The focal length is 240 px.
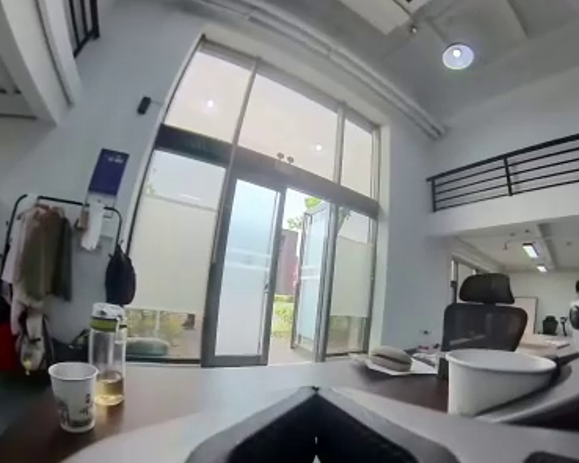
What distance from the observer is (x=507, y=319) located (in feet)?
2.944

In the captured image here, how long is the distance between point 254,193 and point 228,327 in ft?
5.522

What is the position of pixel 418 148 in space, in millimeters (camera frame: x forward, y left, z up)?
(4452, -2605, 1793)

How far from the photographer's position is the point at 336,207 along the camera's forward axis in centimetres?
352.6

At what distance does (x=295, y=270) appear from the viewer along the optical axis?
348.3 centimetres

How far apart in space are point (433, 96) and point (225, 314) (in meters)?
5.738

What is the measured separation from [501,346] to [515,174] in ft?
11.825

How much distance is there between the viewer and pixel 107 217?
195.3 centimetres

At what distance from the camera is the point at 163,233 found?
8.162 feet

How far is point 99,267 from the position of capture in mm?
1843

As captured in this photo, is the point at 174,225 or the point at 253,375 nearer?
the point at 253,375

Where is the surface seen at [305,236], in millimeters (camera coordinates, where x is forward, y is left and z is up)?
(3674, -242, -70)

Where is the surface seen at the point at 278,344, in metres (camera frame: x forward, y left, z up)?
(3.163, 0.178, -1.622)

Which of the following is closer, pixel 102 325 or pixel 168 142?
pixel 102 325

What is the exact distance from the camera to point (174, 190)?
263.1 cm

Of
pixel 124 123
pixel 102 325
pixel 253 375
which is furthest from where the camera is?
pixel 124 123

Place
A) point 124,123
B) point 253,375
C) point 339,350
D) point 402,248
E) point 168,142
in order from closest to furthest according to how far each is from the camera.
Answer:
1. point 253,375
2. point 124,123
3. point 168,142
4. point 339,350
5. point 402,248

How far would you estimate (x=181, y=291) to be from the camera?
245.4 centimetres

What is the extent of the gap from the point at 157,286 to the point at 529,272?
315.54 inches

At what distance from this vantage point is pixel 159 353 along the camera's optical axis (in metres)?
2.235

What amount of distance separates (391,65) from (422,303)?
15.340 feet

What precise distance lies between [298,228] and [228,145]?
5.044ft

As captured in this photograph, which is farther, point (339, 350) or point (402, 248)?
point (402, 248)
